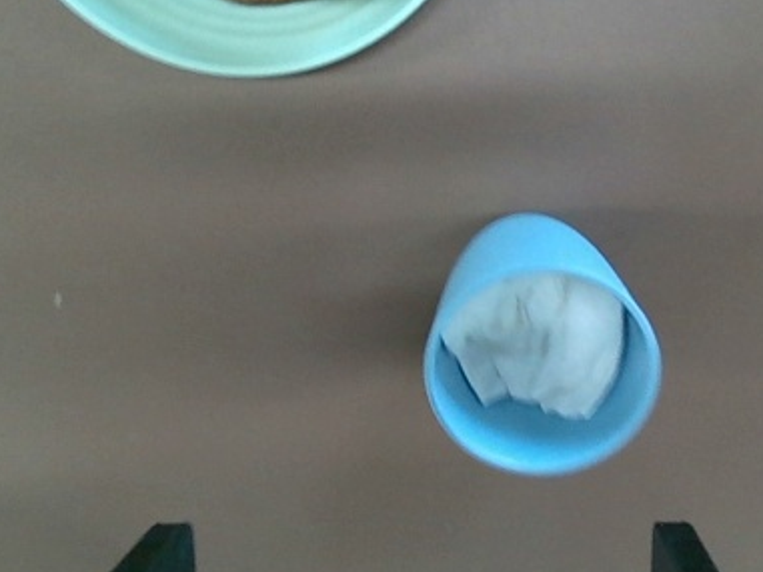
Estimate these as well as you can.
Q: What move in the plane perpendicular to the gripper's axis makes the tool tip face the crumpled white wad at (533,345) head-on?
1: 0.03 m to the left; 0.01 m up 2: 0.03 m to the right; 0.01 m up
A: 2
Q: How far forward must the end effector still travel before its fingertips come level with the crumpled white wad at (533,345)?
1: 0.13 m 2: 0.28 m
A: 1
